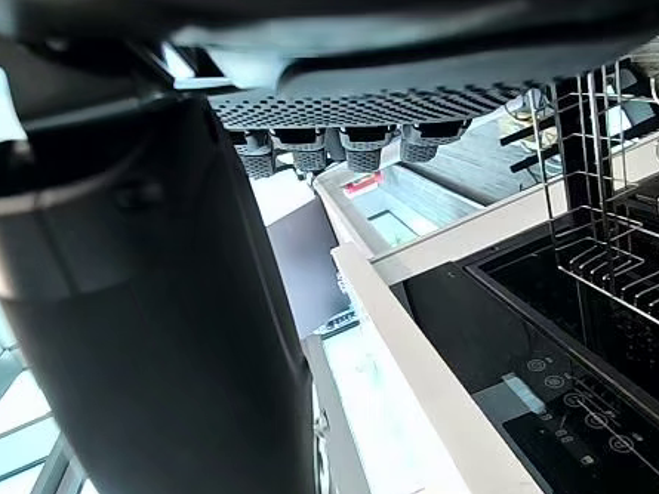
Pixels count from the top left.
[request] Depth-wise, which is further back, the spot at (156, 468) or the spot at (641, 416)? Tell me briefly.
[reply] The spot at (641, 416), by depth.
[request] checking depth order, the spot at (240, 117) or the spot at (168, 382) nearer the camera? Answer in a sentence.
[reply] That's the spot at (168, 382).
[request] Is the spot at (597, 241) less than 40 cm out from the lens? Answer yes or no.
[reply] no
